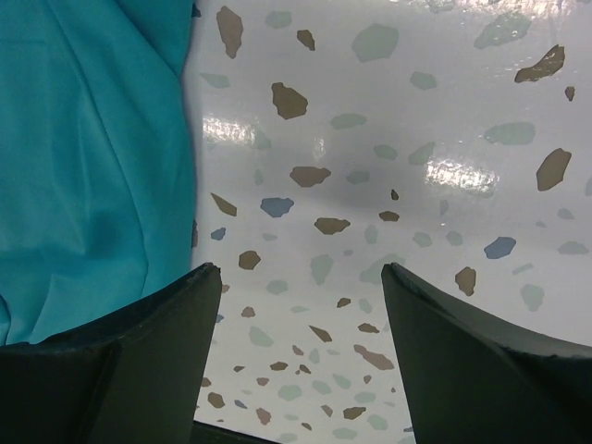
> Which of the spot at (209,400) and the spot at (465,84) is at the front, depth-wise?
The spot at (465,84)
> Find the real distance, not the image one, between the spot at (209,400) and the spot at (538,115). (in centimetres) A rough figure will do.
30 cm
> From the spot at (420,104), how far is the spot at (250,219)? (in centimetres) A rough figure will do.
11 cm
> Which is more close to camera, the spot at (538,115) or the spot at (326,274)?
The spot at (538,115)
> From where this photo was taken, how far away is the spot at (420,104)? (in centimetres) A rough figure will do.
17 cm
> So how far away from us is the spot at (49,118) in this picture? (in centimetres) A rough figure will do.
19 cm
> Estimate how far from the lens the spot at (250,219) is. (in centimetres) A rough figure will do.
21 cm
